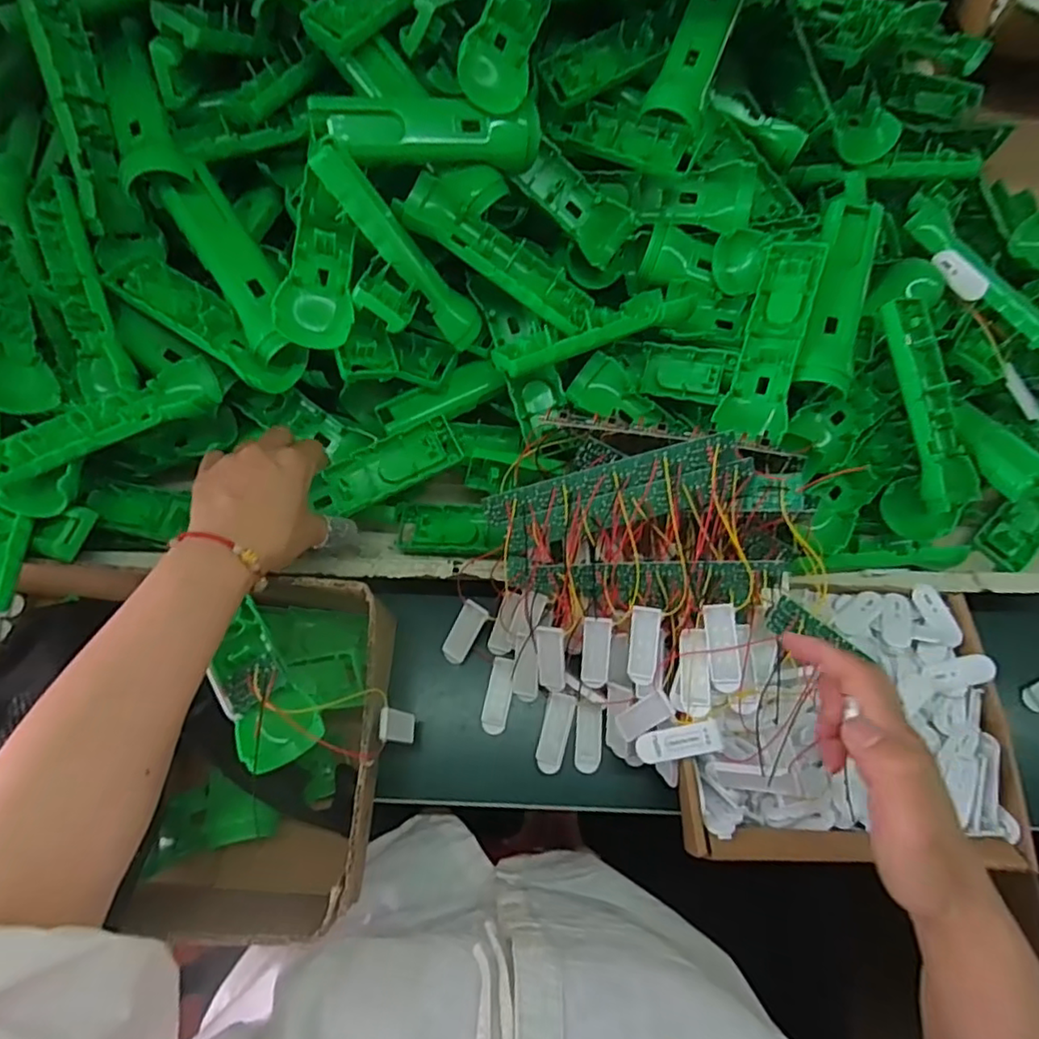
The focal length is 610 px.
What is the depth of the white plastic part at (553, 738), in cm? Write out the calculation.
Edges: (563, 692), (546, 774)
Real size ≈ 6.6 cm
Apparent size = √((563 − 546)² + (774 − 692)²) = 84 px
Distance = focal length × real size / apparent size = 610 × 6.6 / 84 = 47.9 cm
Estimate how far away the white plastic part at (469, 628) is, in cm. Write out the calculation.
Edges: (481, 605), (447, 660)
Real size ≈ 5.4 cm
Apparent size = √((481 − 447)² + (660 − 605)²) = 65 px
Distance = focal length × real size / apparent size = 610 × 5.4 / 65 = 50.7 cm
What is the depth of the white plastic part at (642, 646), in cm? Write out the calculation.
Edges: (647, 607), (639, 686)
Real size ≈ 5.9 cm
Apparent size = √((647 − 639)² + (686 − 607)²) = 79 px
Distance = focal length × real size / apparent size = 610 × 5.9 / 79 = 45.6 cm
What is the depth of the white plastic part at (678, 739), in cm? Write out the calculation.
Edges: (635, 752), (720, 734)
Real size ≈ 6.0 cm
Apparent size = √((720 − 635)² + (752 − 734)²) = 87 px
Distance = focal length × real size / apparent size = 610 × 6.0 / 87 = 42.1 cm
